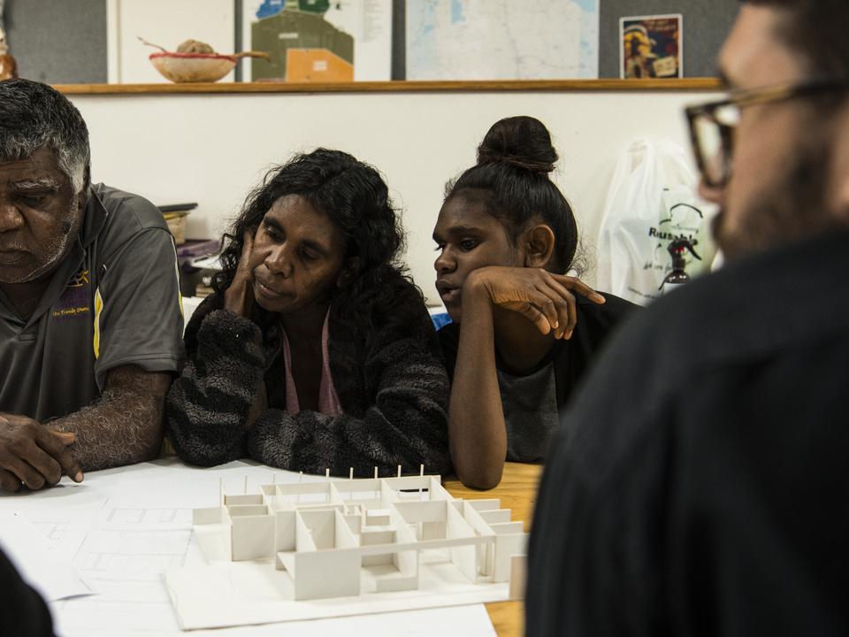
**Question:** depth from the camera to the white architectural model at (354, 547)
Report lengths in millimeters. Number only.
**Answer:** 2015

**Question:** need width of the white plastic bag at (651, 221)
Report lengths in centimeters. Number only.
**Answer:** 25.0

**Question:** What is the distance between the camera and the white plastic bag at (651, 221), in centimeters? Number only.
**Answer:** 325.3

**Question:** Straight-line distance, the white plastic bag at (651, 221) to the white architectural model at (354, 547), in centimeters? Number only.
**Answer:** 154.5

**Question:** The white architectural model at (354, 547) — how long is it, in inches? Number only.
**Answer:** 20.8

